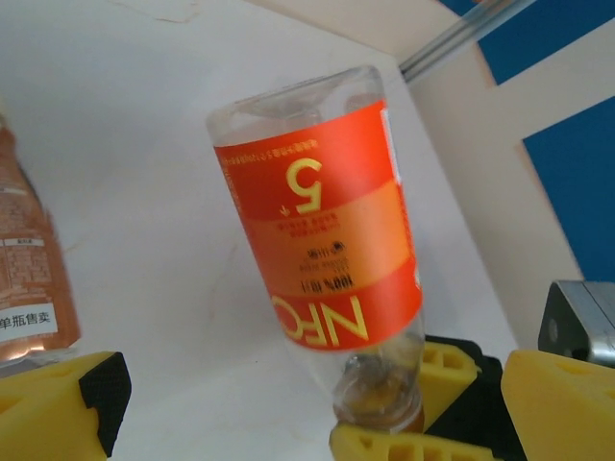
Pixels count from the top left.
Q1. Supposing the image were spun a quarter turn twice, would the red-brown label at pixel (29, 279) lie to the right or left of the orange label at pixel (317, 230)?
a. right
b. left
A1. a. right

Q2. If someone who confuses left with right were asked to point at the object on the right here, which would they point at, the orange label at pixel (317, 230) or the red-brown label at pixel (29, 279)?
a. the red-brown label
b. the orange label
A2. a. the red-brown label

Q3. A helper must lay a rope straight from the camera to one object. Which requires the shortest rope, the red-brown label at pixel (29, 279) or the orange label at pixel (317, 230)?
a. the orange label
b. the red-brown label
A3. a. the orange label

